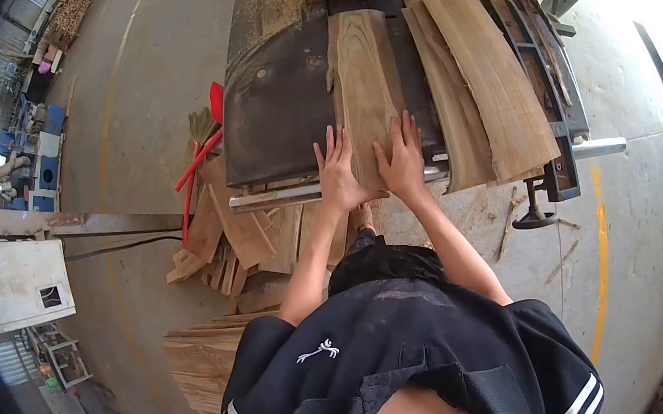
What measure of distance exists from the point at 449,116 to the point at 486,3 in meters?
0.427

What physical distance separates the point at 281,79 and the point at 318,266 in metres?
0.452

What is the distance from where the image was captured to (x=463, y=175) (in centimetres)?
48.1

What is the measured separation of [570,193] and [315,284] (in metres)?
0.606

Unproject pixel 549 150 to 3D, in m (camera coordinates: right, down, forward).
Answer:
(0.446, -0.112, 0.403)

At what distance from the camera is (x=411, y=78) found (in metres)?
0.537

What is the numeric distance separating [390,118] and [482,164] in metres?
0.215

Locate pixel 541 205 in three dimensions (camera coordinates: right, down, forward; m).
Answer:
(1.275, 0.010, 1.261)

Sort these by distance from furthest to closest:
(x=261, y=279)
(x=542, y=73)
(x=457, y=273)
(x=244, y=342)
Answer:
(x=261, y=279)
(x=542, y=73)
(x=457, y=273)
(x=244, y=342)

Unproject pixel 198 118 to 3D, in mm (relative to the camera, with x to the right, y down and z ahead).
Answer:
(-965, -604, 1648)

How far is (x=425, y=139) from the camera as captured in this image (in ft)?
1.798

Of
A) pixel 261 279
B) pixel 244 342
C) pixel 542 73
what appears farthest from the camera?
pixel 261 279

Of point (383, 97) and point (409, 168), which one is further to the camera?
point (383, 97)

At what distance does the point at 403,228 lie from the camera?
4.540 ft

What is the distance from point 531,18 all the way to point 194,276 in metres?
2.185

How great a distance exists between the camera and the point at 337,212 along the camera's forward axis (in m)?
0.497

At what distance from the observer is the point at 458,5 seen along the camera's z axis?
437 mm

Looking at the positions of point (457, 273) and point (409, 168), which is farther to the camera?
point (409, 168)

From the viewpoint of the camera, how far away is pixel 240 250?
131.4 centimetres

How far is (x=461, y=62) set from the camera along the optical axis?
43.7 centimetres

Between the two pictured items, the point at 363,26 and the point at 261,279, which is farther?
the point at 261,279

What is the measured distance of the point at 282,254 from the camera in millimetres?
1387

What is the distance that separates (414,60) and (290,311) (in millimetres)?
606
